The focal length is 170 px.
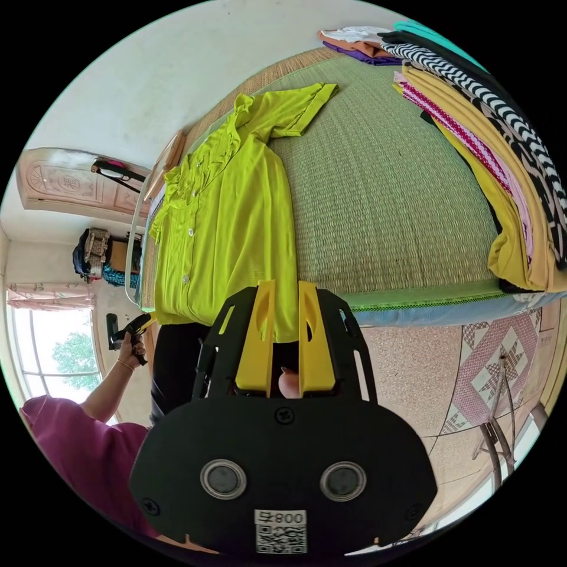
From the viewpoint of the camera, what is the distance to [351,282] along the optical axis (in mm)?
204

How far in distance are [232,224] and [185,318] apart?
0.346m

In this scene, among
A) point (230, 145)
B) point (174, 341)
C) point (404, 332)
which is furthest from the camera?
point (404, 332)

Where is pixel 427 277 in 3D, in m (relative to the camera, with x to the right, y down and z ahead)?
(0.167, -0.013, 0.153)

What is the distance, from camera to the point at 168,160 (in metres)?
0.593

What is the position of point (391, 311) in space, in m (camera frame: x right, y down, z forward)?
(0.134, 0.028, 0.183)

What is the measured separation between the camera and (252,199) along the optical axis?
1.023 ft

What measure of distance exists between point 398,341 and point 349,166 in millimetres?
743

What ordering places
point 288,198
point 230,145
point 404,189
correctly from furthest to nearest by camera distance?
point 230,145, point 288,198, point 404,189

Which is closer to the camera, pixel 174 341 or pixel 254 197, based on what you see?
pixel 254 197

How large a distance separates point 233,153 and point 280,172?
23.9 cm

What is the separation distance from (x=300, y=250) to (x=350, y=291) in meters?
0.097

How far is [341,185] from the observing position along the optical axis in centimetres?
21.8

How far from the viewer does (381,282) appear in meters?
0.184

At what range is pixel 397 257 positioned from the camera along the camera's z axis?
0.174 m

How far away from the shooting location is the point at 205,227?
0.410 metres

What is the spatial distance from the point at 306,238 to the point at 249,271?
11.9 cm

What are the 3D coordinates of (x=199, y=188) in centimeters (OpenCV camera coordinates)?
(-29.4, -34.3, 45.9)

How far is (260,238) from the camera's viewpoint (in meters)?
0.292

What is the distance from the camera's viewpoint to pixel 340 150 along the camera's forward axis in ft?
0.716

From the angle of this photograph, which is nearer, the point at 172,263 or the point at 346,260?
the point at 346,260

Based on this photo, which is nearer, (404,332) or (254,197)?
(254,197)

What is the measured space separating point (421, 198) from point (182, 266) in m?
0.607
